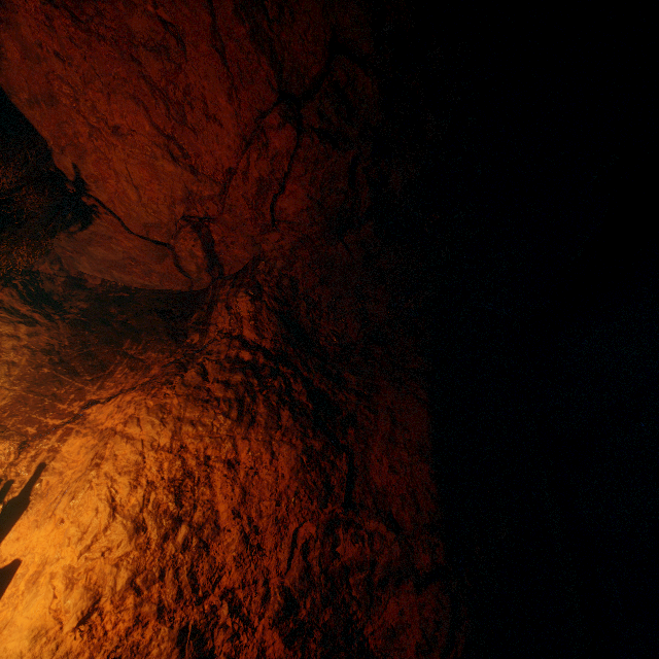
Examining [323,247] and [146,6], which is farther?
[323,247]

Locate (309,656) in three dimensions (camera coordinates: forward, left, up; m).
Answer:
(2.59, 0.16, -2.57)

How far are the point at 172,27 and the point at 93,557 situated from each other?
4135 mm

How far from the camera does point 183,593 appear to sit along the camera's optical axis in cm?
262

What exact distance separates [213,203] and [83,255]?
7.89 feet

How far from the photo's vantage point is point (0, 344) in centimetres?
387

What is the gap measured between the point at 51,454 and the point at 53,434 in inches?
9.2

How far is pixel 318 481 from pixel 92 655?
6.39ft

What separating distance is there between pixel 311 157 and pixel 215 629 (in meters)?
3.97

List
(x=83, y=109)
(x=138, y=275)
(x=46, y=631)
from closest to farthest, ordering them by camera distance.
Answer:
(x=46, y=631), (x=83, y=109), (x=138, y=275)

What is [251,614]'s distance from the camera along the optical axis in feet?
8.81

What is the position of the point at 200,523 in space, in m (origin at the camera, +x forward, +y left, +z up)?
(2.92, 1.15, -1.72)

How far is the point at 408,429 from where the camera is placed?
3.40 metres

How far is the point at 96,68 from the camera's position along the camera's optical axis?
9.35ft

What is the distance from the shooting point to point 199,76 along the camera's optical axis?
268 centimetres

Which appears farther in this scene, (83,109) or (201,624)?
(83,109)

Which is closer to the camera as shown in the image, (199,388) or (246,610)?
(246,610)

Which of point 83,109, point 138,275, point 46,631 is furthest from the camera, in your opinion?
point 138,275

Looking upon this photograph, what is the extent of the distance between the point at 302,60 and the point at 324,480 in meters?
3.56

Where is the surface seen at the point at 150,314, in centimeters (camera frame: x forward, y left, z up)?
(463, 251, 21)

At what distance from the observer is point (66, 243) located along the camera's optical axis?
4.50m

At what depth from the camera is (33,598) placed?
2.45 meters

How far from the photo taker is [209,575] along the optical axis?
2746 mm
